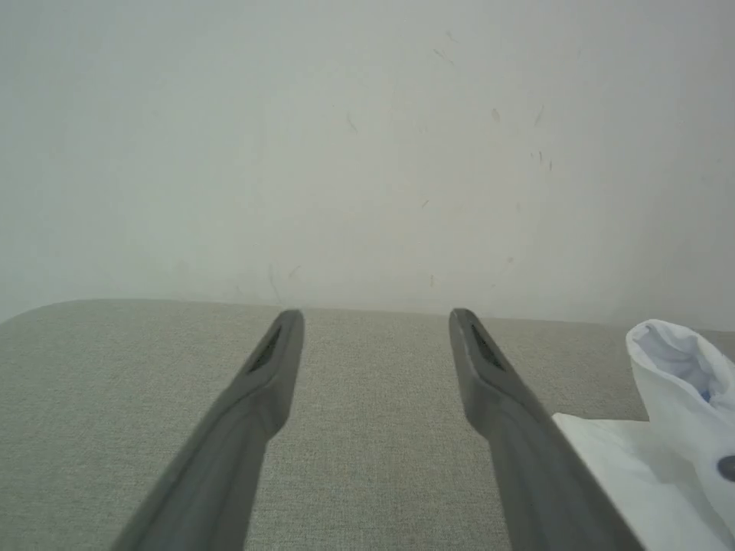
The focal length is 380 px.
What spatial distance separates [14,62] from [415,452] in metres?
0.69

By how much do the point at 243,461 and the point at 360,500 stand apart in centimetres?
20.2

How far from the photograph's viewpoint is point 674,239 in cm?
59.4

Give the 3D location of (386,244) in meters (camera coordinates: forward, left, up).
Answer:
(0.605, -0.029, 0.049)

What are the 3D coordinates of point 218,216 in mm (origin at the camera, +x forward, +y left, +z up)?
(588, 228, 90)

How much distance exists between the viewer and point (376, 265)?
62.1 cm

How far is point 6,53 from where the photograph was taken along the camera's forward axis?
0.49 meters

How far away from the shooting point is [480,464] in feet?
0.86

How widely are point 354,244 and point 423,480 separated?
1.332 feet

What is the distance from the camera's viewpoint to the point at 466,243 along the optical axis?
602mm

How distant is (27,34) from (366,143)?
18.18 inches

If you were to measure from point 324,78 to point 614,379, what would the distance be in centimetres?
49.8

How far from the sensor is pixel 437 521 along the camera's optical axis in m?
0.23

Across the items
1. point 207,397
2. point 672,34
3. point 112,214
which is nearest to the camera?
point 207,397

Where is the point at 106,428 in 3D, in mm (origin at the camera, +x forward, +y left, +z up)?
(281, 190, -112)

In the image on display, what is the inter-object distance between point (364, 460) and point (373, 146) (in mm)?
417

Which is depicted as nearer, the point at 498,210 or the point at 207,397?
the point at 207,397

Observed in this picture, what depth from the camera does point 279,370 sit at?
0.08m

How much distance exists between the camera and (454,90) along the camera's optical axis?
19.88 inches

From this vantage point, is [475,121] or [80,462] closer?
[80,462]

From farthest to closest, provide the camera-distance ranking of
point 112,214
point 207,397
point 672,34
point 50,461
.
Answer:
1. point 112,214
2. point 672,34
3. point 207,397
4. point 50,461

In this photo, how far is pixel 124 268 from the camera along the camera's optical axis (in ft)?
2.06

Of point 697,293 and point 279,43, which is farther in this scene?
point 697,293
